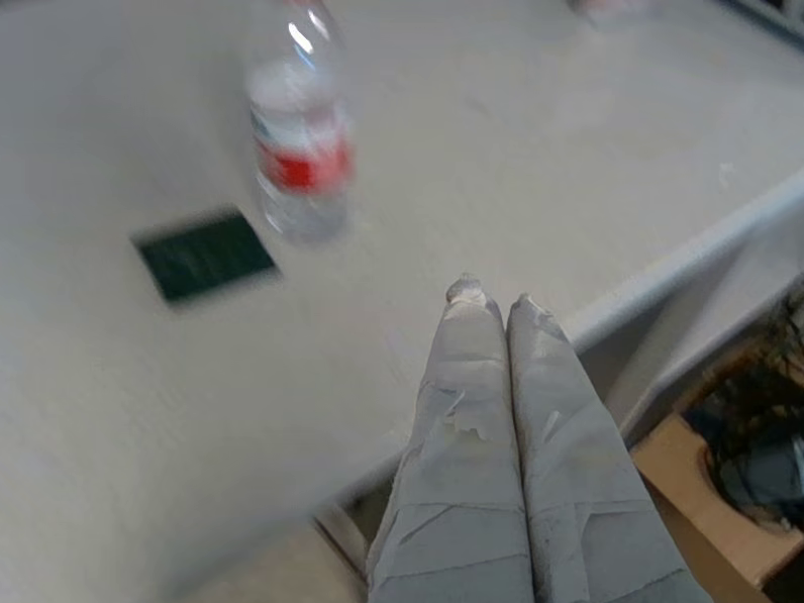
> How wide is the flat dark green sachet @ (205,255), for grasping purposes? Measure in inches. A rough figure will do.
~3 in.
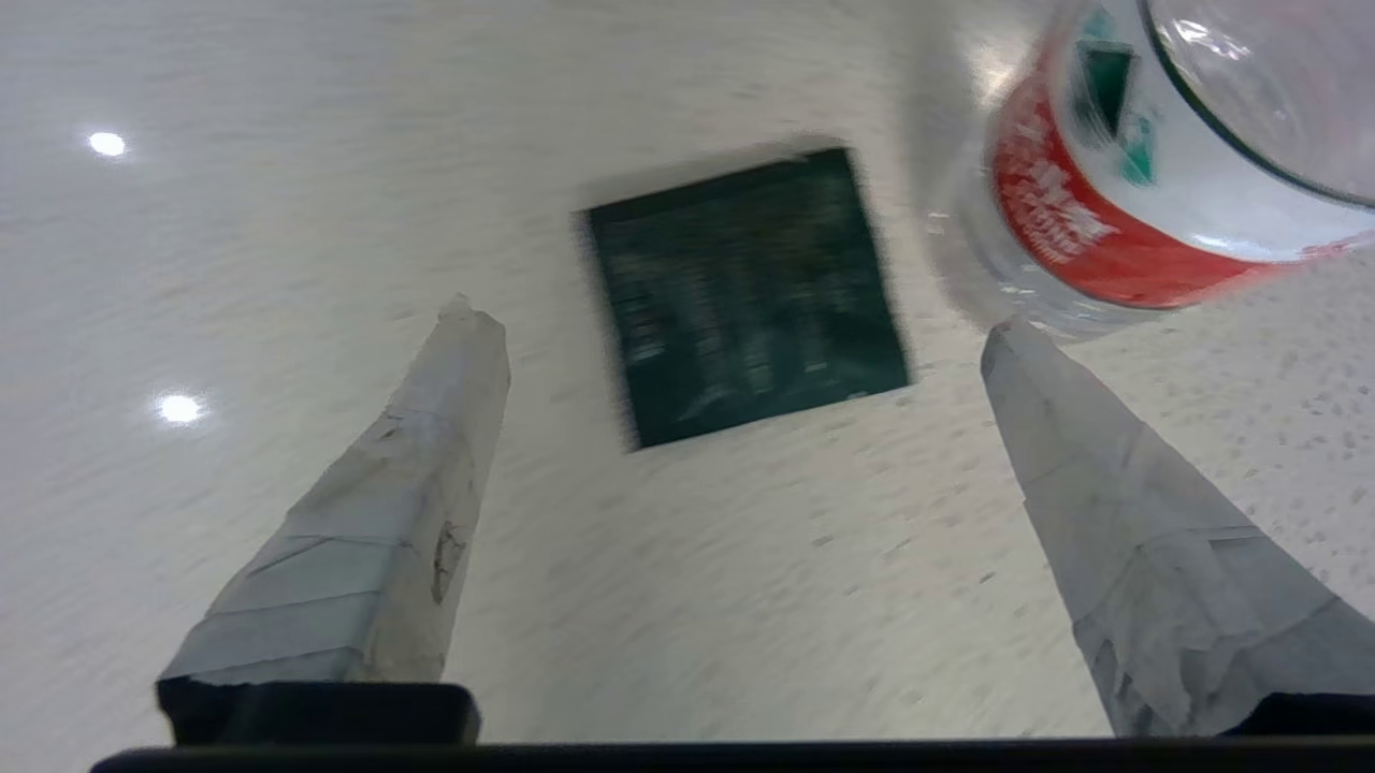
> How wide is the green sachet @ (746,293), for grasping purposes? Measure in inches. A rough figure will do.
~3 in.
